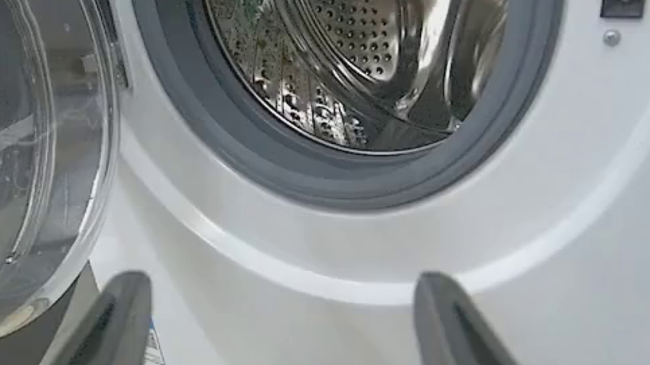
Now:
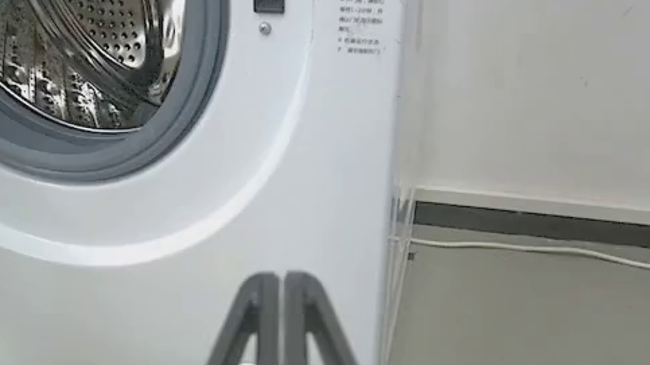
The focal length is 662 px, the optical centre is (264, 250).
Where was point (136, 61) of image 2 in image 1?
[385, 74]
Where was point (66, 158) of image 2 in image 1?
[333, 182]
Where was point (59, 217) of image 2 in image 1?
[318, 247]
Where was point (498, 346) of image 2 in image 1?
out of view
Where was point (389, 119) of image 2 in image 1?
out of view
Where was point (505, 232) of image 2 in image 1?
out of view
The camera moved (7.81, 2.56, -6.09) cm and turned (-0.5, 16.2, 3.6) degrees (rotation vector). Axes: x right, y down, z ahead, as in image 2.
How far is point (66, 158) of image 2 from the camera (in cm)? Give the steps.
In image 1: (333, 182)
Lens distortion: small
Corrected for the turn = (333, 182) rotated by (0.5, -16.2, -3.6) degrees = (140, 177)
Disparity in x = 140 - 66 = 74 px
Pixels from centre = 140 - 264 = -124 px
Depth = (focal length * move right - pixels from centre * move ahead) / disparity = (662 * 7.81 - (-124) * (-6.09)) / 74 = (5170.22 - 755.16) / 74 = 4415.06 / 74 = 59.7 cm
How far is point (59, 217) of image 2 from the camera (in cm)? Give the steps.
In image 1: (318, 247)
Lens distortion: small
Corrected for the turn = (318, 247) rotated by (0.5, -16.2, -3.6) degrees = (129, 244)
Disparity in x = 129 - 59 = 70 px
Pixels from centre = 129 - 264 = -135 px
Depth = (focal length * move right - pixels from centre * move ahead) / disparity = (662 * 7.81 - (-135) * (-6.09)) / 70 = (5170.22 - 822.15) / 70 = 4348.07 / 70 = 62.1 cm
